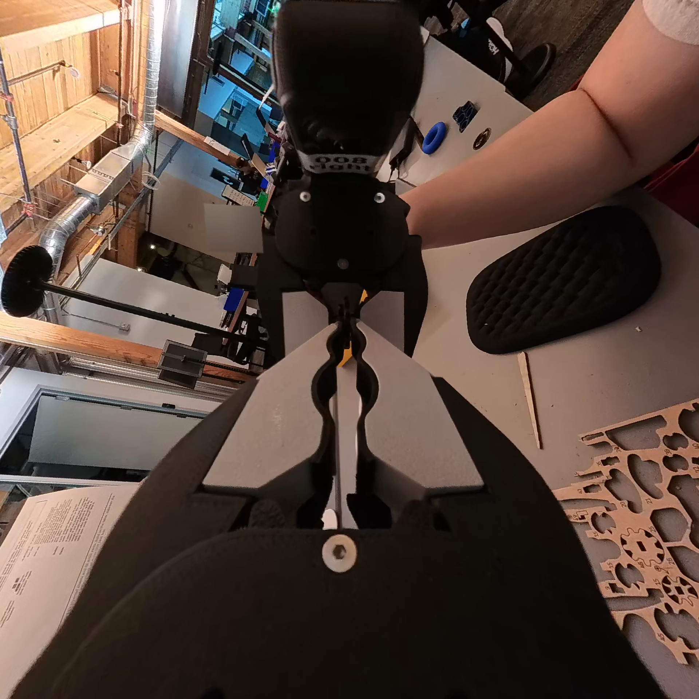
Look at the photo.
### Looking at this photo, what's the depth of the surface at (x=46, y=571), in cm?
Approx. 41.0 cm

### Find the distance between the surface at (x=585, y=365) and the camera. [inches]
Approx. 10.9 in

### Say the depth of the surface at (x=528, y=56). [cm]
Approx. 144.4 cm

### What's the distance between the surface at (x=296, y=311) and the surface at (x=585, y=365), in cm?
Approx. 28.0 cm

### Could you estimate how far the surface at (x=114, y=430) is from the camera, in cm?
Approx. 373.0 cm

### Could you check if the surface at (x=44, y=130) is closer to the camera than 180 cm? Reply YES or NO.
NO

